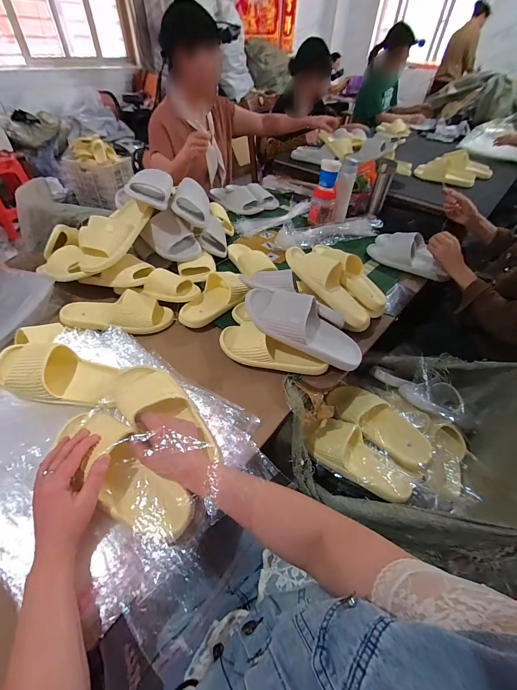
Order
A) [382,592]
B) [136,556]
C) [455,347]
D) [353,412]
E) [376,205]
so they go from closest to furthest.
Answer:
[382,592] < [136,556] < [353,412] < [455,347] < [376,205]

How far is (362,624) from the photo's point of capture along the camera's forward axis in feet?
0.742

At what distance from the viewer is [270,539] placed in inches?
15.68

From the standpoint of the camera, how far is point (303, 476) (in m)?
0.614

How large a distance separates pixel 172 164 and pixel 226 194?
0.876 feet

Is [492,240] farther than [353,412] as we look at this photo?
Yes

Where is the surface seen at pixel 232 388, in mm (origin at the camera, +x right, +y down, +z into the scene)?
(-54, 92, 616)

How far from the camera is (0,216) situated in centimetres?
212.4

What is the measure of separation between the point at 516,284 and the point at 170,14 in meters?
1.377

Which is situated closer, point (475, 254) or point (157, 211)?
point (157, 211)

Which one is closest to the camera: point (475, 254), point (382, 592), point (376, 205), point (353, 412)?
point (382, 592)

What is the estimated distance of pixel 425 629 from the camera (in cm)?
20.1

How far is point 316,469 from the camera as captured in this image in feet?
2.183

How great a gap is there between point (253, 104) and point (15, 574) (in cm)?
231.7

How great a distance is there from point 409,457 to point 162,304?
0.691 meters

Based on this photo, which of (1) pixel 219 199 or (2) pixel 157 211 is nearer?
(2) pixel 157 211

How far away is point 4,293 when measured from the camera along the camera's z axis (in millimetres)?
710

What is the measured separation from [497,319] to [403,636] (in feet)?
2.765

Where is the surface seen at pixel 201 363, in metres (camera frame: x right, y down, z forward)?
(-0.127, 0.042, 0.653)

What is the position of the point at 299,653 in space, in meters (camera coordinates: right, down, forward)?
(0.035, 0.262, 0.248)

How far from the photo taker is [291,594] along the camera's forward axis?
367mm

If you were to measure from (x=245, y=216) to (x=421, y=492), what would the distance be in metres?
1.039

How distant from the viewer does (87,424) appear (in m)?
0.469
